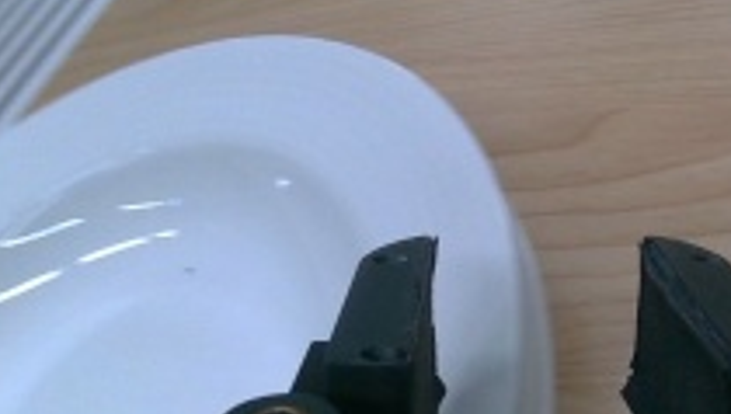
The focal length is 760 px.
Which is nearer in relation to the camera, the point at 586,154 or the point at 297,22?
the point at 586,154

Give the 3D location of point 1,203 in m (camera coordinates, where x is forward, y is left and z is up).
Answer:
(0.221, 0.097, 0.000)

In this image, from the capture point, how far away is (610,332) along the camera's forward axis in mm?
163

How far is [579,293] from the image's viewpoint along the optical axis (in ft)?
0.568

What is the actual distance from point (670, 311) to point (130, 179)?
0.162m

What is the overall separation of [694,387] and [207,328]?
142 mm

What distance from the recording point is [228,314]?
195 mm

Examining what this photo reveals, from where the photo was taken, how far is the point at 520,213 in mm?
197

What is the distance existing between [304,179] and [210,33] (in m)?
0.179

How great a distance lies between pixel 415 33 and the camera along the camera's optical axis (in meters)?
0.272

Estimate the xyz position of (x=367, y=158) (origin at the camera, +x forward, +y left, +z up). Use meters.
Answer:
(0.172, -0.001, 0.011)

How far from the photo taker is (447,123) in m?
0.160

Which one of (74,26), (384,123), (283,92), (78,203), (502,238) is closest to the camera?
(502,238)

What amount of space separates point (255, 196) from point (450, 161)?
2.40 inches

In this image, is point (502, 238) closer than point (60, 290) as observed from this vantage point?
Yes

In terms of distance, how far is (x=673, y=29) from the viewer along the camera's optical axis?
21.4 cm

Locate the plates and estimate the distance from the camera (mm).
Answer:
(123, 342), 206 mm

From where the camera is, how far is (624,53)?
217 mm
